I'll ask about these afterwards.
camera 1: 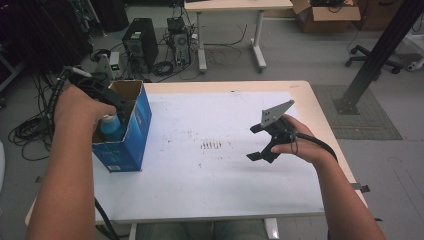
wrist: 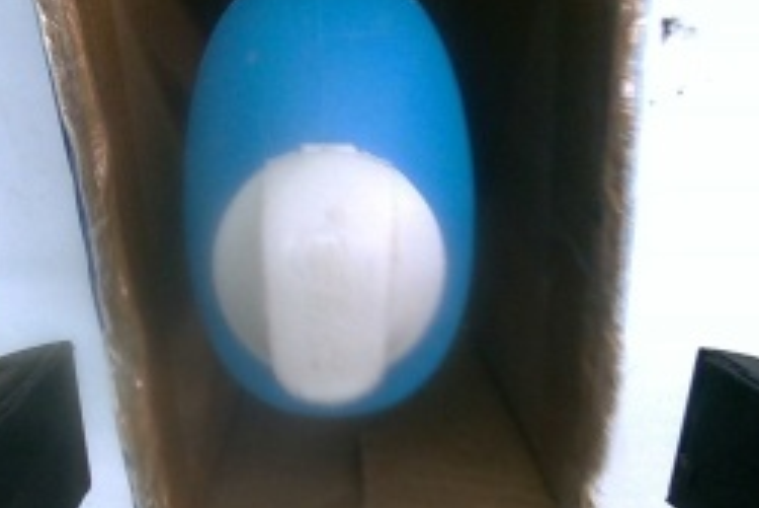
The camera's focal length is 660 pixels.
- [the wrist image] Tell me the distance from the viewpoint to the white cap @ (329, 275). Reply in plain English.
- I'd say 3.4 in.
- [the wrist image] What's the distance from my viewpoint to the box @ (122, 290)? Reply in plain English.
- Roughly 5.2 in.
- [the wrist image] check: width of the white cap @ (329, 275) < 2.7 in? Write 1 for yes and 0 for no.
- 1
